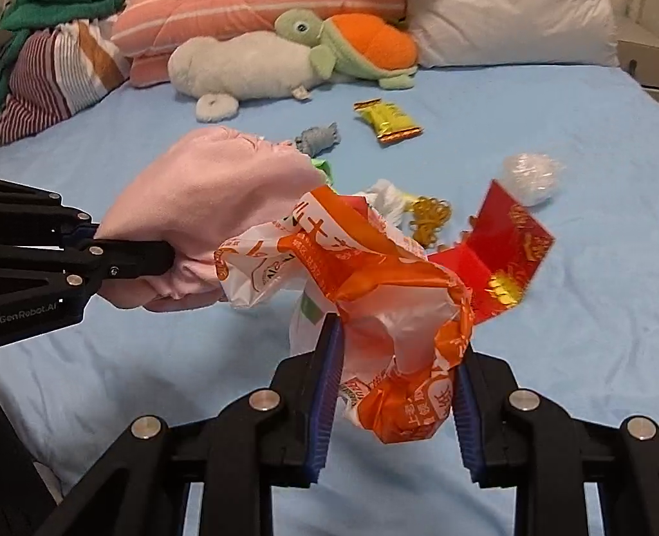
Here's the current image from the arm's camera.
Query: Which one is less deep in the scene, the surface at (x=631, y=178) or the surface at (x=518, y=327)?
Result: The surface at (x=518, y=327)
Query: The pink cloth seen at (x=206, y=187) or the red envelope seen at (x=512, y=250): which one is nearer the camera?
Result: The pink cloth
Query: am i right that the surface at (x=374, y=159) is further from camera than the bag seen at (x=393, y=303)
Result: Yes
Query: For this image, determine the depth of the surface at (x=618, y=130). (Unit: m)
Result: Around 0.492 m
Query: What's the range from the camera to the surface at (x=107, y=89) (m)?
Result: Around 0.781 m
